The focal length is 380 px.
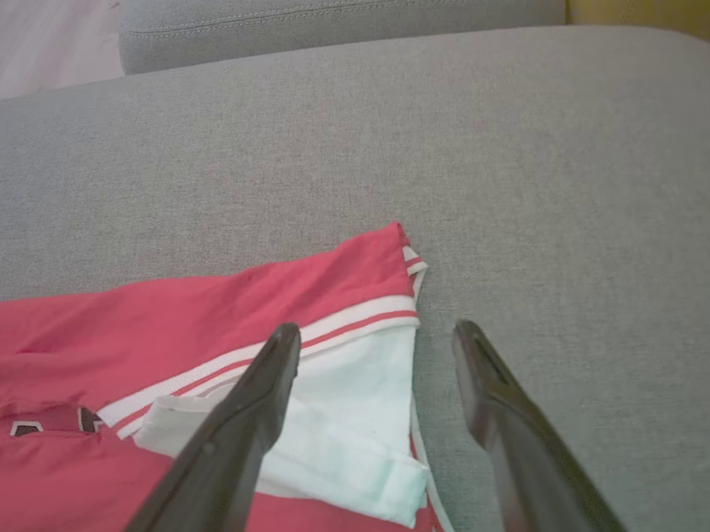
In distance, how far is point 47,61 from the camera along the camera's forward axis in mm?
1100

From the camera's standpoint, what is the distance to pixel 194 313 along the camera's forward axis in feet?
0.682

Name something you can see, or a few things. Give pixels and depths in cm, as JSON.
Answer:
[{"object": "garment", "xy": [103, 365], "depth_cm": 20.7}]

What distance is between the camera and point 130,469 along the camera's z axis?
186mm

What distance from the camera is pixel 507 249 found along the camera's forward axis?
0.226 meters

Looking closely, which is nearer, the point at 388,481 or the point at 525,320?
the point at 388,481

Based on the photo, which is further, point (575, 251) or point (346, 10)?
point (346, 10)

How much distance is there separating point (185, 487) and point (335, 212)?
0.666 ft

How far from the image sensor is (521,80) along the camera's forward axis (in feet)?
0.986

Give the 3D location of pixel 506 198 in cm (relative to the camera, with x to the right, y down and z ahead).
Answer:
(9.6, -4.2, 24.4)

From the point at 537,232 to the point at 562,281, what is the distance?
0.112 ft

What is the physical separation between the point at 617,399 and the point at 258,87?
0.333m

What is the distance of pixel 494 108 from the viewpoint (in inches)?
11.22

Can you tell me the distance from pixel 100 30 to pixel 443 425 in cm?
142.4

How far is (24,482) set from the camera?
189 millimetres

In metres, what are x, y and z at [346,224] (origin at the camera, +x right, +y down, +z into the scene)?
(-0.005, -0.026, 0.244)

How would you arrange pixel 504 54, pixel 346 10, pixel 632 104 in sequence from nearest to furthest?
pixel 632 104, pixel 504 54, pixel 346 10

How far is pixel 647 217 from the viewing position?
0.756 feet
